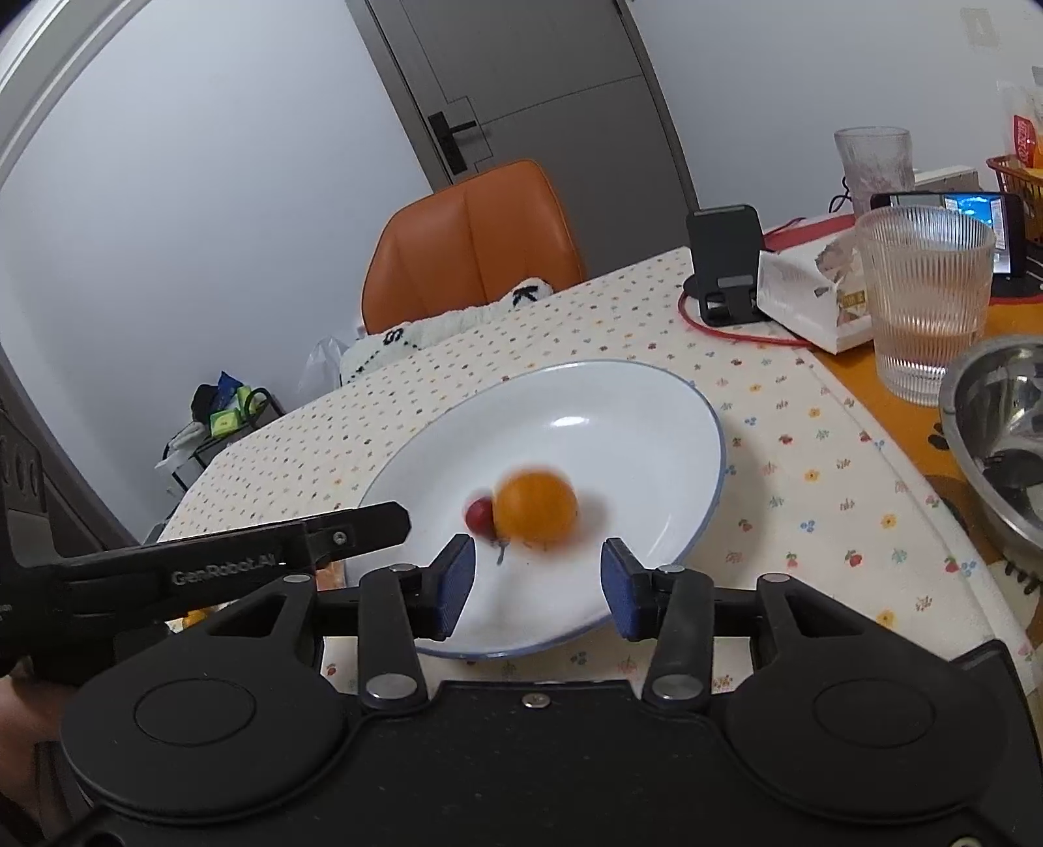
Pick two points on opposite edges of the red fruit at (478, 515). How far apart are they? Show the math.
Actual size ≈ 2.2 cm
Opposite edges: (476, 499), (483, 538)
Size in the image = √((483 - 476)² + (538 - 499)²) = 40 px
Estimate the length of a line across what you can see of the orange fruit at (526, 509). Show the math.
Actual size ≈ 4.1 cm
Opposite edges: (493, 509), (577, 509)
Size in the image = 577 - 493 = 84 px
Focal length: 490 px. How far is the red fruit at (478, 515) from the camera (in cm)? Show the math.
Distance from the camera = focal length × actual size / size in the image = 490 × 2.2 / 40 = 26.9 cm
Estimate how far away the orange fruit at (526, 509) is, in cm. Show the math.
Distance from the camera = focal length × actual size / size in the image = 490 × 4.1 / 84 = 23.9 cm
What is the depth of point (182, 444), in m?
1.72
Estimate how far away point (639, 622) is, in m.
0.09
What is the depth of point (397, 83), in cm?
130.2
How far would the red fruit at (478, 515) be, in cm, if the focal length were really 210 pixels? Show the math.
Distance from the camera = focal length × actual size / size in the image = 210 × 2.2 / 40 = 11.6 cm
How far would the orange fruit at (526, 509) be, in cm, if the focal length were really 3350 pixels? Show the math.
Distance from the camera = focal length × actual size / size in the image = 3350 × 4.1 / 84 = 163.5 cm
